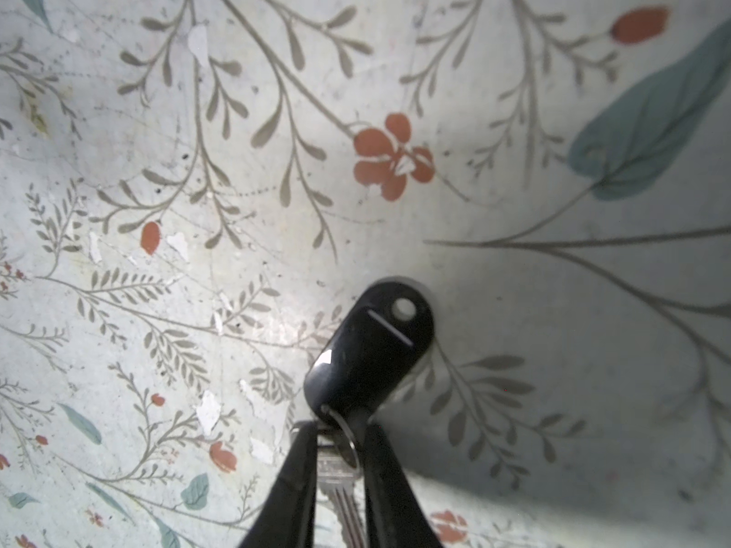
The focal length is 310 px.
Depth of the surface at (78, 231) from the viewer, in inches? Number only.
3.9
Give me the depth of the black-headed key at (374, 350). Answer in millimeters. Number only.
86
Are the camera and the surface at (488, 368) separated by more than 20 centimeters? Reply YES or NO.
NO.
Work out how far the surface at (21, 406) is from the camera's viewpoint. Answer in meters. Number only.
0.135
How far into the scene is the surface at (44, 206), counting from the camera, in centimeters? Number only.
10.0
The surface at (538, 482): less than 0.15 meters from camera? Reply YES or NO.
YES.
